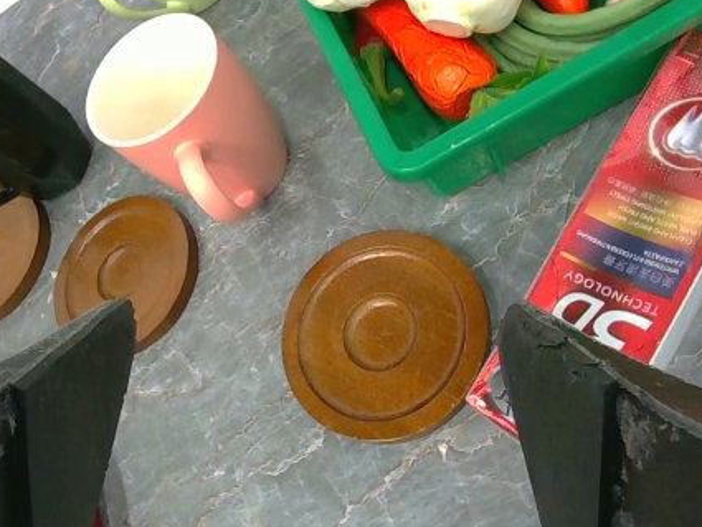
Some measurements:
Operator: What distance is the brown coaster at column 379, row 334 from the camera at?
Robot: about 332 millimetres
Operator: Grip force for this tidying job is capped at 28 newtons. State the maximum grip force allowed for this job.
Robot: The maximum grip force allowed is 28 newtons.
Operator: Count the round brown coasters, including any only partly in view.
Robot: Three
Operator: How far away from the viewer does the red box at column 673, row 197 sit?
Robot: about 269 millimetres
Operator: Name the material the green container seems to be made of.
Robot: Plastic
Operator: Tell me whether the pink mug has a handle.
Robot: Yes, it does
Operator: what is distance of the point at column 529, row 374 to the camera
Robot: about 132 millimetres
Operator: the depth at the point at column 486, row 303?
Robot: about 317 millimetres
